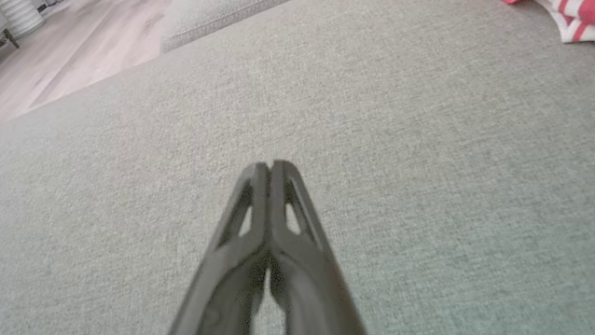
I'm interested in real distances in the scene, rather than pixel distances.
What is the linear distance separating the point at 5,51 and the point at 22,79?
1.01 m

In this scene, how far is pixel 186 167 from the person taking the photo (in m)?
0.27

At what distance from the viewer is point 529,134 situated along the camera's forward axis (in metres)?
0.20

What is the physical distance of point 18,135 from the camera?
0.42 m

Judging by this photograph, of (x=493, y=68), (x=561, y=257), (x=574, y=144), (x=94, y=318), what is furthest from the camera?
(x=493, y=68)

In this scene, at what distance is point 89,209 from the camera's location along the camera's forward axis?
0.27m

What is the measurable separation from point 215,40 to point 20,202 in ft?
0.71

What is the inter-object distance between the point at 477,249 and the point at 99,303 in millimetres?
170

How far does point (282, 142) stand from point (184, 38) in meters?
0.46

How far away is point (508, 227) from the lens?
6.91 inches

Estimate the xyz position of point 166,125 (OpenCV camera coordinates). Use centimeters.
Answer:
(-9.1, -2.9, 31.2)

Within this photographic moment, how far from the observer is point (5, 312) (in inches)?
9.32

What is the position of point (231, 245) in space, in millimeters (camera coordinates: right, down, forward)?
(-11, 13, 78)

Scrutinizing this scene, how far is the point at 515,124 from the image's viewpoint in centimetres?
20.5

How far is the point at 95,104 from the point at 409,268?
0.34 metres

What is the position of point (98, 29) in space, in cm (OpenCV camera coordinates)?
(-106.8, -74.1, 235.3)

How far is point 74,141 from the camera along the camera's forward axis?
0.35m

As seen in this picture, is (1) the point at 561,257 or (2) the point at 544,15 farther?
(2) the point at 544,15

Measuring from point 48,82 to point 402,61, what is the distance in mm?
2078

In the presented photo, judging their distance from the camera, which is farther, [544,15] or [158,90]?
[158,90]

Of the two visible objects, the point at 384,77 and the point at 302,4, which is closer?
the point at 384,77

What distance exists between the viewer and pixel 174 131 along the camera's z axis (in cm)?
30.1

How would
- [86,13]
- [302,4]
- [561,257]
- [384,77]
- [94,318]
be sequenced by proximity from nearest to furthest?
[561,257], [94,318], [384,77], [302,4], [86,13]
